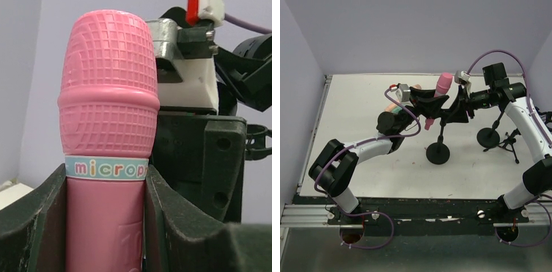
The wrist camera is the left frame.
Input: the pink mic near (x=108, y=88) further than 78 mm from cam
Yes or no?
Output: Yes
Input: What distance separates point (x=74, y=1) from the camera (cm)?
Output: 70.2 cm
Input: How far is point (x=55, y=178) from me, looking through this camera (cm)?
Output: 12.0 cm
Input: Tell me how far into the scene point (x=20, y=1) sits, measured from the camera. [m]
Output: 0.657 m
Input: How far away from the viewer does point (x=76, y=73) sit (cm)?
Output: 10.9 cm
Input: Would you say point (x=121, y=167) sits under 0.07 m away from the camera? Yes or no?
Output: No
